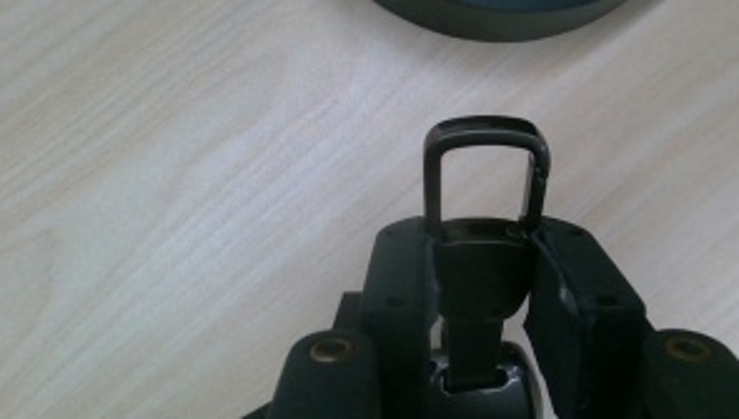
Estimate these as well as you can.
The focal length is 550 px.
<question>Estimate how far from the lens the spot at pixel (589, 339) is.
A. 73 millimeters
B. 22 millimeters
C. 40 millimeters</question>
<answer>A</answer>
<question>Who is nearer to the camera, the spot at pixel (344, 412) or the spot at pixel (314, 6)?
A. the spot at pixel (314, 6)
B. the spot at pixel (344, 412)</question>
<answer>B</answer>
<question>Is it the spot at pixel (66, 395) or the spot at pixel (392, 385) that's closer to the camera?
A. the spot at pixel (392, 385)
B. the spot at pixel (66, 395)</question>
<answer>A</answer>
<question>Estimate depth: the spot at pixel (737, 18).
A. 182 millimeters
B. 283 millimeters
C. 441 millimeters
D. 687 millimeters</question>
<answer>A</answer>
